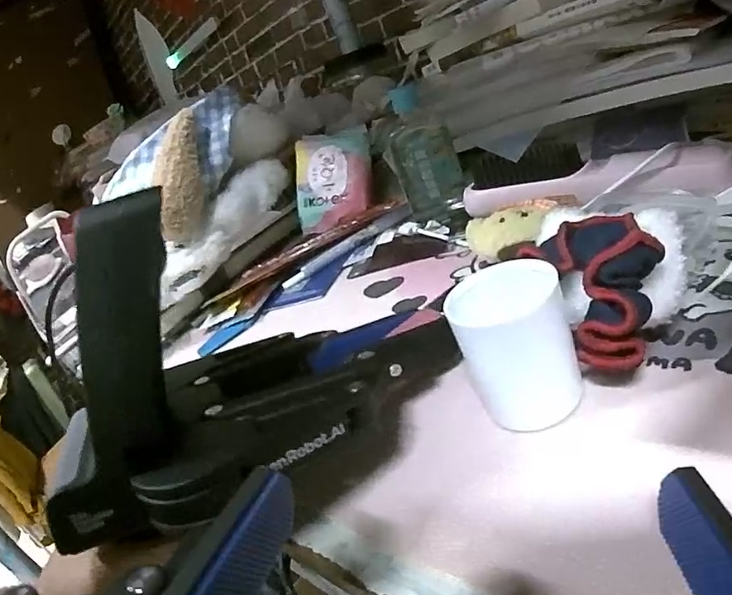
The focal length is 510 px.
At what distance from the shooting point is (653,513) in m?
0.12

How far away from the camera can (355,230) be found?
0.43 metres

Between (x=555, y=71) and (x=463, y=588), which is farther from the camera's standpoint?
(x=555, y=71)

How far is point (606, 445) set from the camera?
0.15 metres

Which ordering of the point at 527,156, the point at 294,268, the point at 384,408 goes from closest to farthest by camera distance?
the point at 384,408
the point at 527,156
the point at 294,268

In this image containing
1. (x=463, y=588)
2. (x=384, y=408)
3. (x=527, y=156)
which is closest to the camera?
(x=463, y=588)

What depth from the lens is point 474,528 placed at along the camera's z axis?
0.15m

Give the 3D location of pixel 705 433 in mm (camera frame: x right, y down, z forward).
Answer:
(109, 44, 134)

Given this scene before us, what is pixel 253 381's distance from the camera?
0.742 feet

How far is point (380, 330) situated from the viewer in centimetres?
22.2

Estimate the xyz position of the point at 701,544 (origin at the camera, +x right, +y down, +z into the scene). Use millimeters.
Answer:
(62, 48, 73)

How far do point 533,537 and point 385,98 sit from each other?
516 millimetres

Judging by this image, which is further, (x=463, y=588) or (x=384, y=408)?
(x=384, y=408)

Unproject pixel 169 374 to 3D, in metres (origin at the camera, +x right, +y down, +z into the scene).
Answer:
(-0.093, 0.033, 0.221)

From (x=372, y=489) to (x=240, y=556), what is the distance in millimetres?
106

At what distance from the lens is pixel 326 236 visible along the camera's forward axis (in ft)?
1.40

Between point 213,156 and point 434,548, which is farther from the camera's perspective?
point 213,156

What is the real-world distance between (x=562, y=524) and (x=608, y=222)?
113 mm

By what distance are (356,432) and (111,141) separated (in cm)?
140.3

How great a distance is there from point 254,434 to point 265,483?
0.04 m

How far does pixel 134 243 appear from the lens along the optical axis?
0.14 m

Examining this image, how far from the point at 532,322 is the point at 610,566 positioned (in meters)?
0.08

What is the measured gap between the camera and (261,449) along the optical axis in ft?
0.47
